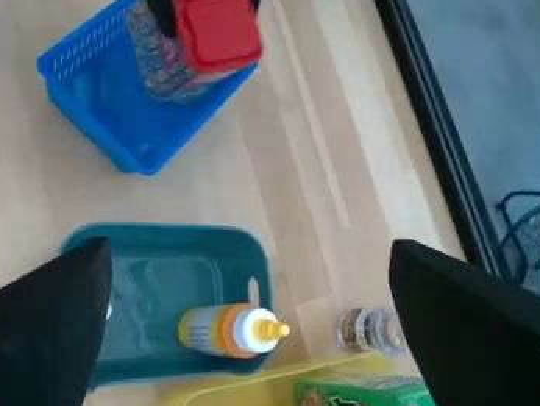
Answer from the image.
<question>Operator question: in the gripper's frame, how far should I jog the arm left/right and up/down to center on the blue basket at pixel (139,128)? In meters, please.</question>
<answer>0.069 meters to the left / 0.057 meters down</answer>
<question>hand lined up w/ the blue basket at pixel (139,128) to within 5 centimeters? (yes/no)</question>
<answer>no</answer>
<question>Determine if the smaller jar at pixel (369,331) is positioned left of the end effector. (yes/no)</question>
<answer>no</answer>
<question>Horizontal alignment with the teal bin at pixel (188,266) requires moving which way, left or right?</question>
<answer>left</answer>
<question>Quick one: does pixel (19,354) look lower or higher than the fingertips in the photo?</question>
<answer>lower</answer>
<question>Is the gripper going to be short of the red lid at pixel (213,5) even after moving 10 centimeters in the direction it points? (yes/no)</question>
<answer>yes</answer>
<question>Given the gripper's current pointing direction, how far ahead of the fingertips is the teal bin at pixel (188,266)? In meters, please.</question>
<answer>0.264 meters</answer>
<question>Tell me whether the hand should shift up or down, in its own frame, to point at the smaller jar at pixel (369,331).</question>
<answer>down</answer>
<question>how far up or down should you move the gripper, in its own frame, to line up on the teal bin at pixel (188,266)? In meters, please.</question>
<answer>0.156 meters down</answer>
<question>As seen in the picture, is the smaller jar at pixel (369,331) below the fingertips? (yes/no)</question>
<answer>yes</answer>
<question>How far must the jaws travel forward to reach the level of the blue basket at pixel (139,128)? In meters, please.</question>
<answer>0.318 meters</answer>
